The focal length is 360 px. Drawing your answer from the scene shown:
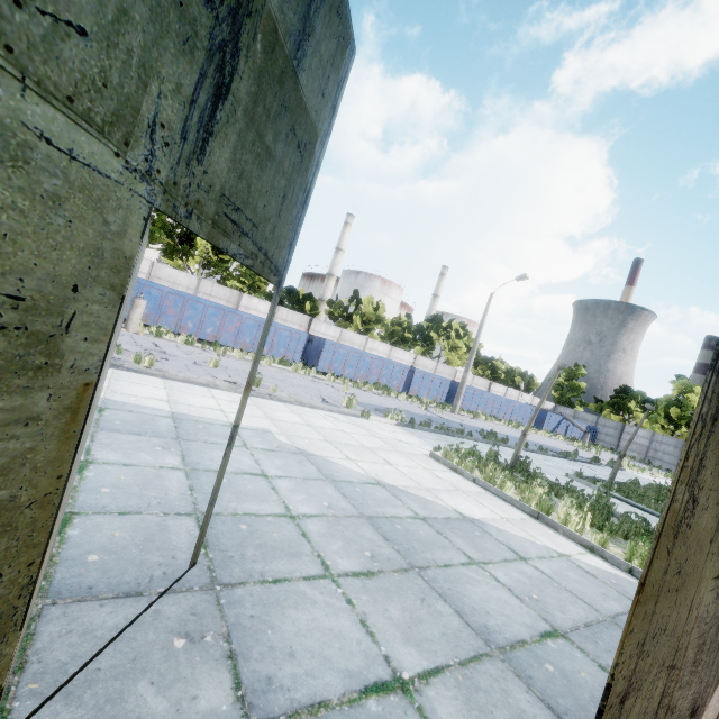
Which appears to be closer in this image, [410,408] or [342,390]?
[342,390]

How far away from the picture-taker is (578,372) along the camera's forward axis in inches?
1993

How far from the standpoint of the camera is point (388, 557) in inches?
147

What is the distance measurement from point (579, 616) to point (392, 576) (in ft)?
6.94

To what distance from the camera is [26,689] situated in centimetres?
164

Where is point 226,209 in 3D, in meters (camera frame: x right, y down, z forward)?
(-0.62, -0.70, 1.67)

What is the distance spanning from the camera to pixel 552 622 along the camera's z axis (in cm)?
350

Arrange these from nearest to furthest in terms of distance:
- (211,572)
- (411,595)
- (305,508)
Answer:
(211,572) < (411,595) < (305,508)

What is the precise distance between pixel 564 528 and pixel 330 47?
737 cm

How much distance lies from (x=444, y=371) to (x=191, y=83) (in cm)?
3790

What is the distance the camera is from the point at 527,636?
3.17 meters

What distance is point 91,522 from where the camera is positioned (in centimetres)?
287

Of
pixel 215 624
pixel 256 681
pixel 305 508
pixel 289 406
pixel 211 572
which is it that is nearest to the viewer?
pixel 256 681

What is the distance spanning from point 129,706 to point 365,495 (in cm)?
372

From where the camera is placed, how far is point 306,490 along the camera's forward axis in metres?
4.77

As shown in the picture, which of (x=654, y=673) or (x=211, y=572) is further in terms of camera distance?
(x=211, y=572)

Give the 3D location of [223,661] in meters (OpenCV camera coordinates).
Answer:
(-0.79, 1.74, 2.07)

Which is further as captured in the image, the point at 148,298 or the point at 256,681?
the point at 148,298

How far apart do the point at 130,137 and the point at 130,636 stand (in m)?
2.52

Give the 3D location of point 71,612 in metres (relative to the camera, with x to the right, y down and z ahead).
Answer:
(-1.66, 1.46, 2.07)

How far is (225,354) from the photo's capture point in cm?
1727

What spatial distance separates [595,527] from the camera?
725cm

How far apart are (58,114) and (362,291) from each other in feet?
222
